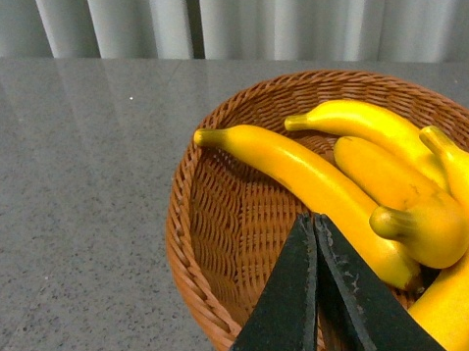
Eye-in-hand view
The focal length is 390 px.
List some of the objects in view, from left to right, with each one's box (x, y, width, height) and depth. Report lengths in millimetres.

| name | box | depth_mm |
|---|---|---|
| yellow banana | [193, 125, 228, 165] | 300 |
| yellow banana | [285, 100, 162, 89] | 369 |

